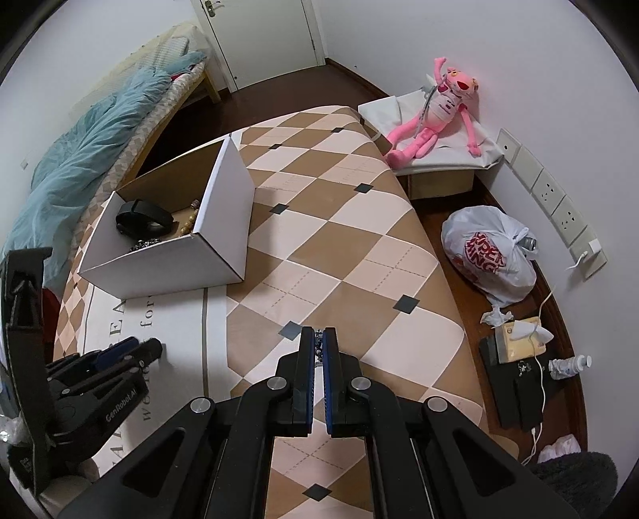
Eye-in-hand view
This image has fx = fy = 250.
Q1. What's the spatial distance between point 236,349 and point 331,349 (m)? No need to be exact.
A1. 0.11 meters.

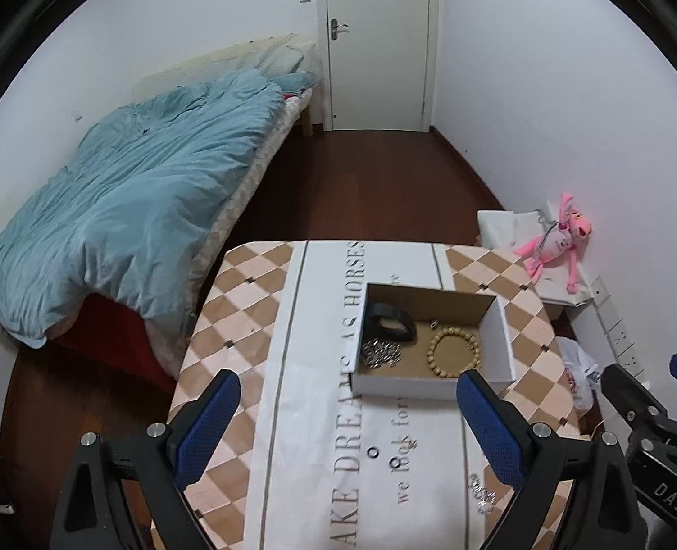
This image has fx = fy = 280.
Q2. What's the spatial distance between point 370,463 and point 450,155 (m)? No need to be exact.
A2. 2.09 meters.

